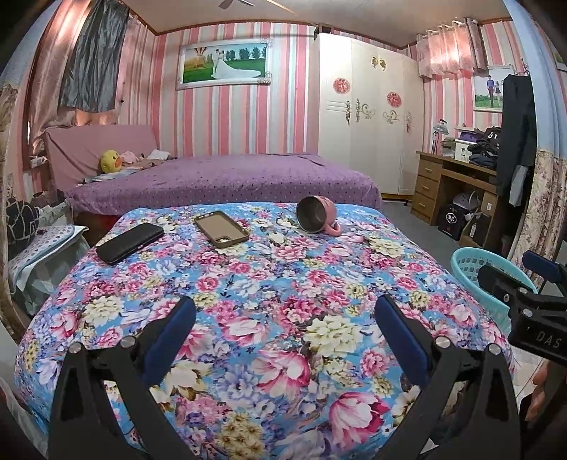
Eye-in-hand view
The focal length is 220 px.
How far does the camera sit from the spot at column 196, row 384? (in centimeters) 15.3cm, roughly.
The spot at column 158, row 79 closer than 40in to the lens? No
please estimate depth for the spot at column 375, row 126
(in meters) 2.334m or so.
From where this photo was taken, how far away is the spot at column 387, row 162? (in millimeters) Approximately 2535mm.
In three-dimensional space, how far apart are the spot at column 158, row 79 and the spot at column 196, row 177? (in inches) Close to 101.7in.
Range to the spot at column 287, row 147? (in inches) Close to 115.4in.
